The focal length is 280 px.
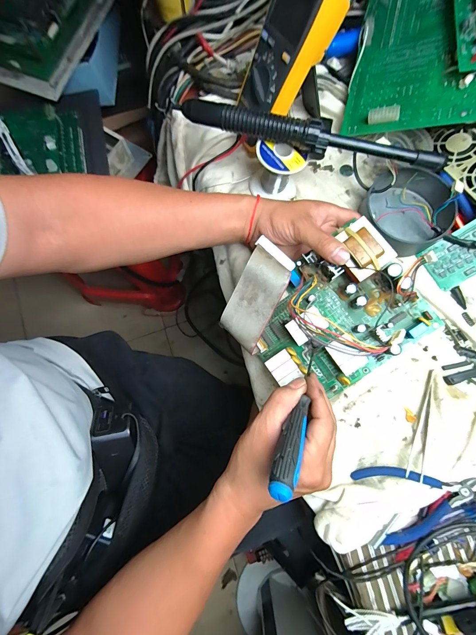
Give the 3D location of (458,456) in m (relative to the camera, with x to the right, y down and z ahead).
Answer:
(0.230, 0.145, 0.293)

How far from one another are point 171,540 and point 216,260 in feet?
1.10

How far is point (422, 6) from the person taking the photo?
361 millimetres

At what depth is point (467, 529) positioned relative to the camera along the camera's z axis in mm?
297

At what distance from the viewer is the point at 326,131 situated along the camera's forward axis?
1.055 ft

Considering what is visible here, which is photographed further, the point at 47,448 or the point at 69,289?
the point at 69,289

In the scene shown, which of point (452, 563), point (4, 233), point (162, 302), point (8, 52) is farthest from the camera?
point (162, 302)

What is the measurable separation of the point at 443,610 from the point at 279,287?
1.193ft

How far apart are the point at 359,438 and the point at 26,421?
34.2 cm

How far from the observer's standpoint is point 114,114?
0.71 m

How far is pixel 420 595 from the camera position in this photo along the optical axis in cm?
29.4

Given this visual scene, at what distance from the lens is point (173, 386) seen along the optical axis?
44.8 centimetres

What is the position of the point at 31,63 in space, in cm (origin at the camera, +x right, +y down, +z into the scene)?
(-41.0, -50.5, 55.7)

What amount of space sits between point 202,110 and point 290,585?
1114mm

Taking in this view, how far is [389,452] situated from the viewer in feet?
1.03

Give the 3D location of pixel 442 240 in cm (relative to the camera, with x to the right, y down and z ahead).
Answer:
(25.9, -9.8, 35.5)

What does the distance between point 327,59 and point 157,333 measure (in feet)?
2.87

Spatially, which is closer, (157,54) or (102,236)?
(102,236)

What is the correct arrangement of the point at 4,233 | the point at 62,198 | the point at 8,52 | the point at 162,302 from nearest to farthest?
1. the point at 4,233
2. the point at 62,198
3. the point at 8,52
4. the point at 162,302

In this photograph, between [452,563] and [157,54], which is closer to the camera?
[452,563]

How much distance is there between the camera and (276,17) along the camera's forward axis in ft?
1.03

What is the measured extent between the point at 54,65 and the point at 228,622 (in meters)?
1.47

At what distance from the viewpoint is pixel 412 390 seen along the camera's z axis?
1.095 ft
